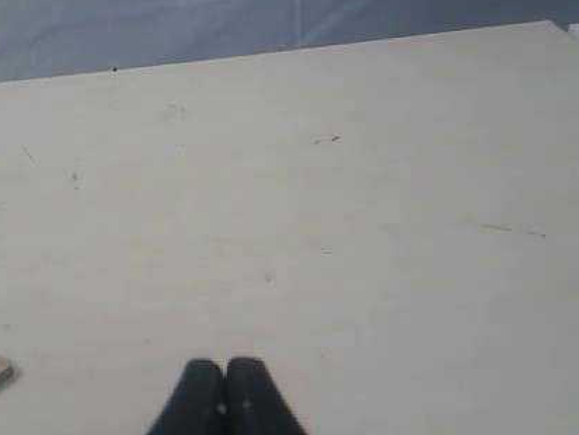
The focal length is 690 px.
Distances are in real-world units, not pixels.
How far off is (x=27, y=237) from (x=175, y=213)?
9.9cm

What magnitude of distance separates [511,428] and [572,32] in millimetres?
487

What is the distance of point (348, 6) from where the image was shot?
0.780 metres

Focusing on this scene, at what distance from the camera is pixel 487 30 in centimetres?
70.3

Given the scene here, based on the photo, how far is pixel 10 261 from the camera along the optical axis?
0.424 meters

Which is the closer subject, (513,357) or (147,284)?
(513,357)

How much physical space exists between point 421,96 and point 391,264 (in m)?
0.226

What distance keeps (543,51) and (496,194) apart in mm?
246

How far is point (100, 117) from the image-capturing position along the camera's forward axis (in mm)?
582

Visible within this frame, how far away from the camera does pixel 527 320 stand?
0.377m

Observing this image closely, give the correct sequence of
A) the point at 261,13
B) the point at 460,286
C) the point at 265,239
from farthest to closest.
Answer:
1. the point at 261,13
2. the point at 265,239
3. the point at 460,286

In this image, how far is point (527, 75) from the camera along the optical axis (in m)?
0.618

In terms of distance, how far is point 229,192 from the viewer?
48.2cm

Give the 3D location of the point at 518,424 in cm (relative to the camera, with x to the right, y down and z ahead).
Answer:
(10.3, 9.4, 32.4)

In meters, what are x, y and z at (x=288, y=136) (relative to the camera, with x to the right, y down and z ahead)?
(-0.001, -0.063, 0.544)

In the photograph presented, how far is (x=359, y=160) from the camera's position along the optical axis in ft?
1.682

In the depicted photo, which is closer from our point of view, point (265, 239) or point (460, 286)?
point (460, 286)

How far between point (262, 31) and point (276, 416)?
2.389 feet

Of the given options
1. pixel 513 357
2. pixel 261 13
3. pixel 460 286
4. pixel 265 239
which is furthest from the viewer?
pixel 261 13

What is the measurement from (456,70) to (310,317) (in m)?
0.340

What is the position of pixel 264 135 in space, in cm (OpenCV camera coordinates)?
(-2.0, -6.5, 54.7)

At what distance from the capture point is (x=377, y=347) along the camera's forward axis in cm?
36.2
